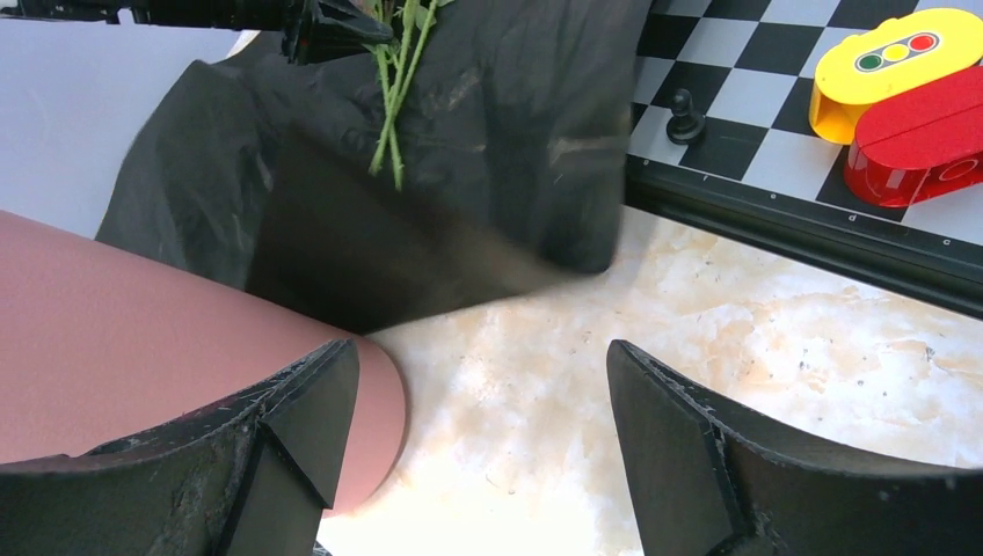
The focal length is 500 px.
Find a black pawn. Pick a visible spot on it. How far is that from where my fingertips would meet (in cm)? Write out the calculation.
Where the fingertips would meet: pixel (478, 350), depth ≈ 14.9 cm
Black pawn: pixel (687, 122), depth ≈ 27.9 cm
Forward = object depth - fingertip depth = 27.9 - 14.9 = 13.0 cm
Right of the fingertips ≈ 11.3 cm
Down from the fingertips ≈ -10.9 cm
Straight-line distance = √(forward² + right² + down²) = √(13.0² + 11.3² + (-10.9)²) = 20.4 cm
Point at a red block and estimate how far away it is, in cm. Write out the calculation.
Pixel: (916, 150)
Opposite edges: (904, 92), (936, 196)
Size in the image = √((936 - 904)² + (196 - 92)²) = 109 px
Actual size ≈ 4.8 cm
Distance from the camera = focal length × actual size / size in the image = 500 × 4.8 / 109 = 22.0 cm
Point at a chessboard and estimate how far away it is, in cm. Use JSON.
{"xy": [752, 185], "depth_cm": 26.1}
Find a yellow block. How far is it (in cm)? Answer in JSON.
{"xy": [923, 45], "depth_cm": 21.9}
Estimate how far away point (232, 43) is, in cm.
73.4
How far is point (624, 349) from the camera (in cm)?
13.3
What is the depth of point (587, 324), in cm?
31.1
